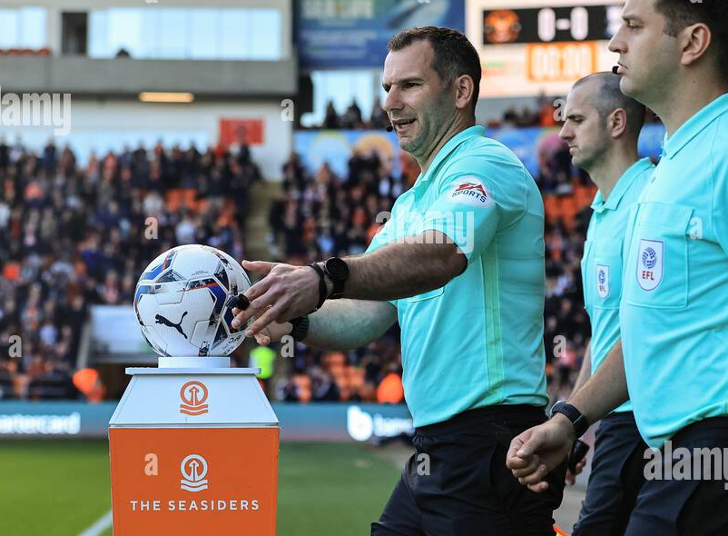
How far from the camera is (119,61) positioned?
36.4 metres

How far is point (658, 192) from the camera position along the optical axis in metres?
3.32

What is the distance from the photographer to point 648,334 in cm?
328

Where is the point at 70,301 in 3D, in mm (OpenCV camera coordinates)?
(-6115, 691, 28181)

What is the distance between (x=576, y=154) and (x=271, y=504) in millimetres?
2512

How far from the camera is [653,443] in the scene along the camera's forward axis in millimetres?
3301

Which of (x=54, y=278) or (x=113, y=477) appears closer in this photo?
(x=113, y=477)

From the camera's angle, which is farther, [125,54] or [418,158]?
[125,54]

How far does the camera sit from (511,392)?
3779 millimetres

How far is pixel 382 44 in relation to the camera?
37063 millimetres

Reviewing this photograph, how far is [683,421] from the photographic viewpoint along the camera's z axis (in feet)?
10.4

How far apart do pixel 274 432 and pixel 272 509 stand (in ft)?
0.67

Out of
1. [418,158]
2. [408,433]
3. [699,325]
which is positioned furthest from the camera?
[408,433]

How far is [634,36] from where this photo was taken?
11.0 ft

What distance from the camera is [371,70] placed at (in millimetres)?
36699

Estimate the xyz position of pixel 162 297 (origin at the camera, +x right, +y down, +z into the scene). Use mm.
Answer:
(-555, 81, 3711)

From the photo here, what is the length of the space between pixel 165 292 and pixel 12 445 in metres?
19.4

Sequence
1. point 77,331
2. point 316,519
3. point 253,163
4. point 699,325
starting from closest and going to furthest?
point 699,325, point 316,519, point 77,331, point 253,163

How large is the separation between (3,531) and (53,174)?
848 inches

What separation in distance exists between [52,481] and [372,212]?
15.4m

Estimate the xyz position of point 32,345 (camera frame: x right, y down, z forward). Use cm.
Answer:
(-667, 156, 2723)

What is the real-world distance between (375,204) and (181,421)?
27487 mm

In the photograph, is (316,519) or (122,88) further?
(122,88)
